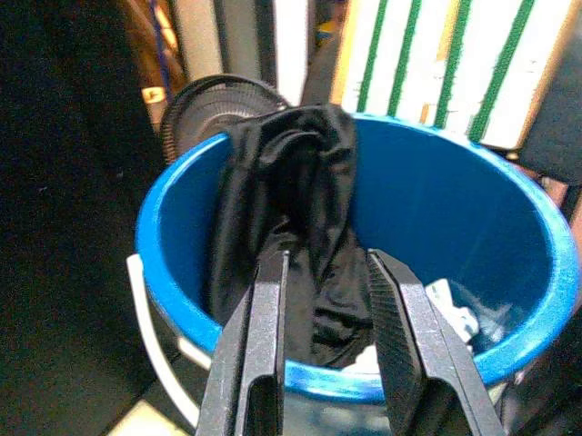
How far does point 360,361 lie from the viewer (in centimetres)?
31.0

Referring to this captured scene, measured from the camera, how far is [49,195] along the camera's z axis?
52.2cm

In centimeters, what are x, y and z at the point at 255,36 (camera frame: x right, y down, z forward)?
(-11.5, -55.5, 113.7)

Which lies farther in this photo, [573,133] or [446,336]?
[573,133]

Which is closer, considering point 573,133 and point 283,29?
point 573,133

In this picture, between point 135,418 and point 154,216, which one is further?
point 135,418

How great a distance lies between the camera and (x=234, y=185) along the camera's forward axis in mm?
354

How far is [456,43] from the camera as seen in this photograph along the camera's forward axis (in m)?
0.40

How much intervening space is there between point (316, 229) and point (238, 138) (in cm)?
12.7

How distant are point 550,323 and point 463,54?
1.047ft

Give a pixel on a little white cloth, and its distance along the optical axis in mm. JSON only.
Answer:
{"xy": [449, 303], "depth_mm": 335}

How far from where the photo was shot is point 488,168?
0.32m

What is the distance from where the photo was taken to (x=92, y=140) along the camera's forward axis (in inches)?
21.98

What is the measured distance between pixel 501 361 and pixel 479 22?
36.7 cm

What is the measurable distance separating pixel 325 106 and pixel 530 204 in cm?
21.2

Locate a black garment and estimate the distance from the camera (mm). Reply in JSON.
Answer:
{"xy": [291, 192], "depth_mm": 413}

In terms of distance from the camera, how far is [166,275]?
21.2 centimetres

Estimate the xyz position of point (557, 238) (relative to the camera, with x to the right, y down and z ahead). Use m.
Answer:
(0.169, 0.015, 0.232)

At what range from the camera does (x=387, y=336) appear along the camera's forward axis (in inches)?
3.37
